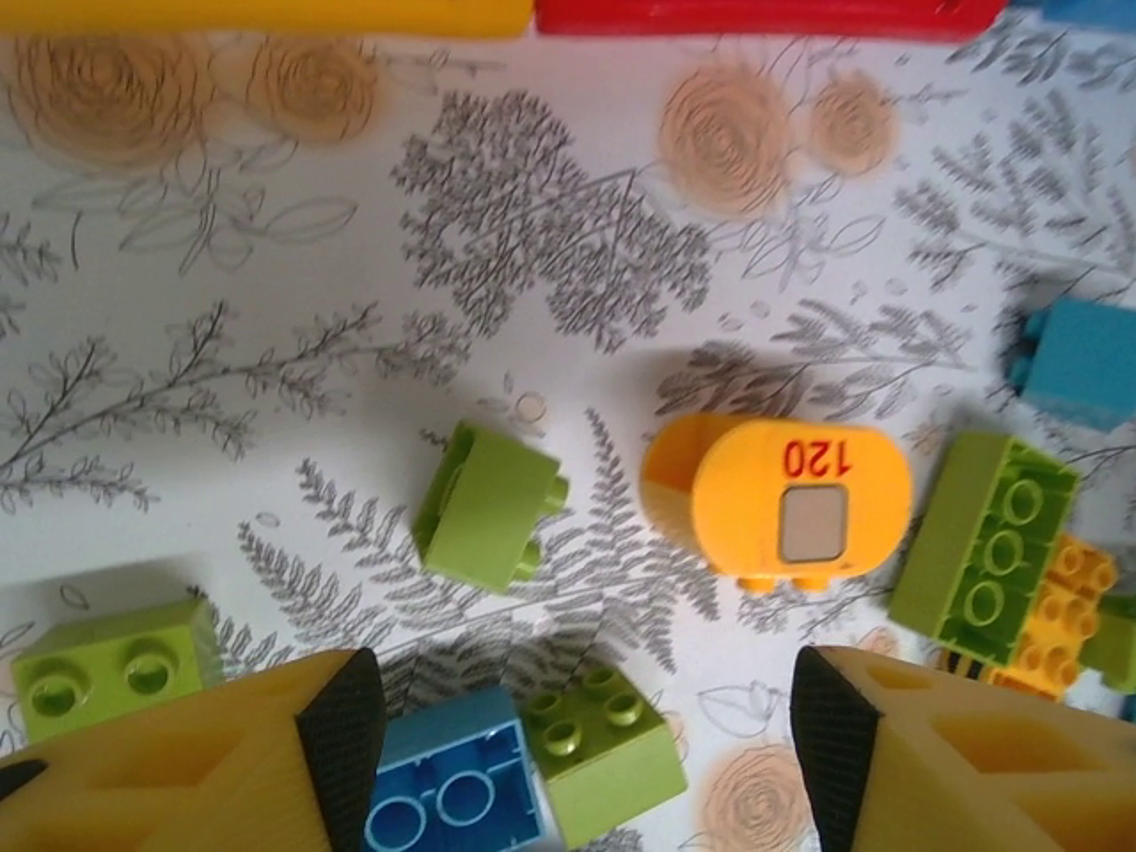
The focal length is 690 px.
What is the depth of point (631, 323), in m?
0.184
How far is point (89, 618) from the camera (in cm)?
15.2
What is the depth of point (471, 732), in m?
0.155
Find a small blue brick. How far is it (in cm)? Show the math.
Position in the image: (1078, 377)
Endpoints: (1067, 419), (1088, 302)
Apparent size = √((1088 - 1067)² + (419 - 302)²) = 119 px
Actual size ≈ 3.7 cm
Distance from the camera = focal length · actual size / apparent size = 690 · 3.7 / 119 = 21.5 cm
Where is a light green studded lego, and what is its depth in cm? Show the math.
Position in the image: (600, 746)
Endpoints: (572, 690), (632, 817)
Apparent size = √((632 - 572)² + (817 - 690)²) = 140 px
Actual size ≈ 3.4 cm
Distance from the camera = focal length · actual size / apparent size = 690 · 3.4 / 140 = 16.8 cm
